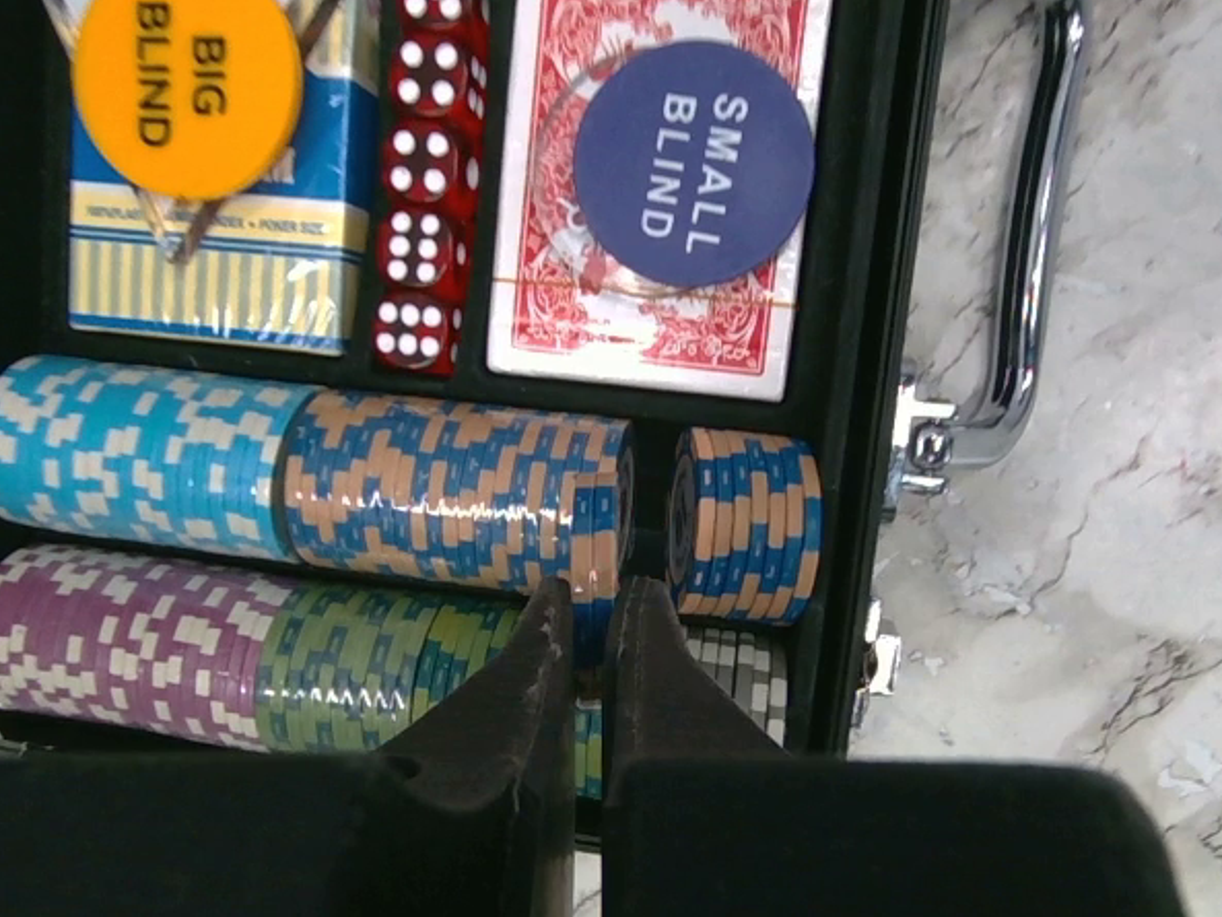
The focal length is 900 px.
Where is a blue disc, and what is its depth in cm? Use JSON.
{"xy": [695, 137], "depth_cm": 17.5}
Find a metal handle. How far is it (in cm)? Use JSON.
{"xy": [948, 435], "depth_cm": 18.3}
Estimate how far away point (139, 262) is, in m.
0.198
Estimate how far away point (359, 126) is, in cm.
19.2
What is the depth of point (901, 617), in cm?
21.9
